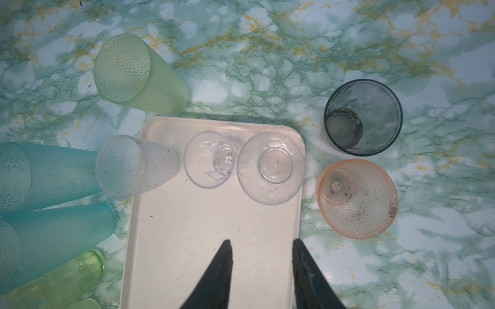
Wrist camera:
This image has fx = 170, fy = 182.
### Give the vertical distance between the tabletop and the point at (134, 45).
9.6 cm

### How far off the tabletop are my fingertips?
17.0 cm

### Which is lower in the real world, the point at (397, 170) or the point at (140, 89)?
the point at (397, 170)

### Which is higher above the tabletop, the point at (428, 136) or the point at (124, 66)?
the point at (124, 66)

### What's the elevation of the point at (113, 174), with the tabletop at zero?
8.1 cm

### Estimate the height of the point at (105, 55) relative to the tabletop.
9.7 cm

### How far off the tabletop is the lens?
26.5 cm

